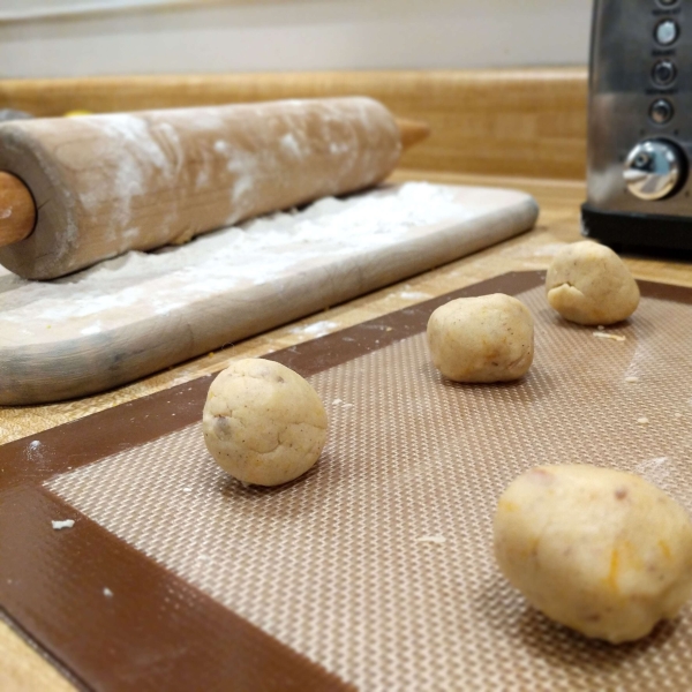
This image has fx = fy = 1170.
Question: What's the distance to the dough ball at x=263, y=422 from the camera position, in centimeters? Number only.
Answer: 36.8

Question: depth of the surface at x=689, y=419
(Unit: centimeters) Number only.
Answer: 39.4

Question: Camera distance of the surface at x=316, y=266, in centimeters? Number only.
Answer: 50.6

